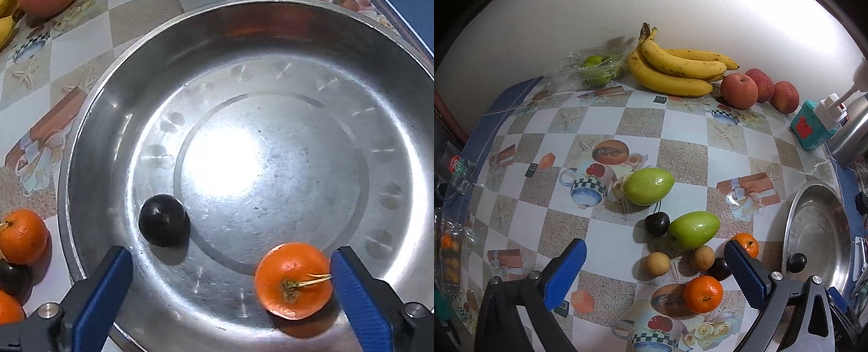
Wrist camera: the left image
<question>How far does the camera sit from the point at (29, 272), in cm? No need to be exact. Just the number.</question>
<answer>18</answer>
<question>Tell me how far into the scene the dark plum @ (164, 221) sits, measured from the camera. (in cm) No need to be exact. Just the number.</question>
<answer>15</answer>
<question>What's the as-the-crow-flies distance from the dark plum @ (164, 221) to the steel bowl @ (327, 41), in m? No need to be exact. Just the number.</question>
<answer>0.15</answer>
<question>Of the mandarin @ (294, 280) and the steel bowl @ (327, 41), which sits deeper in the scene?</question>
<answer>steel bowl</answer>
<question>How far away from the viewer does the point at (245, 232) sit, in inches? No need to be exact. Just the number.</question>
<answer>6</answer>
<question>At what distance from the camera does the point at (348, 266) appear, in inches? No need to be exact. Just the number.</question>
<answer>4</answer>
